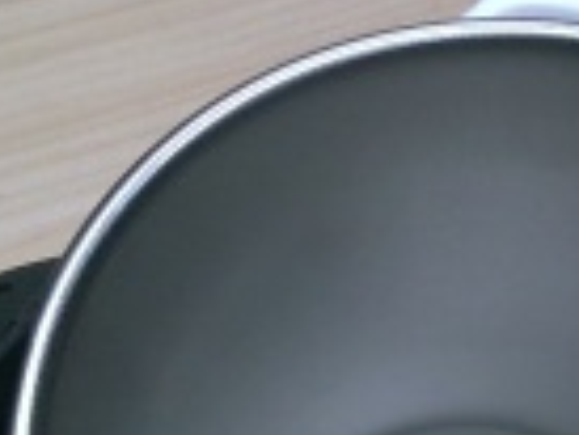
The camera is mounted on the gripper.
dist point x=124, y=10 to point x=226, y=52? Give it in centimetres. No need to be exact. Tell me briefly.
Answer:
The distance of point x=124, y=10 from point x=226, y=52 is about 3 centimetres.
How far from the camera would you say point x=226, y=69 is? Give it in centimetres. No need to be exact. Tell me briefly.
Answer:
Measured from the camera, point x=226, y=69 is 24 centimetres away.
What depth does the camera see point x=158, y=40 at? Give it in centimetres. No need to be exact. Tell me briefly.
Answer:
From where the picture was taken, point x=158, y=40 is about 25 centimetres away.
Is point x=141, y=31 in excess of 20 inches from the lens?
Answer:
No
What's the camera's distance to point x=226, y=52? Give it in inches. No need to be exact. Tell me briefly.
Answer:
The estimated depth of point x=226, y=52 from the camera is 10 inches.
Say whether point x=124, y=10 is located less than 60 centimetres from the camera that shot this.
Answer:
Yes
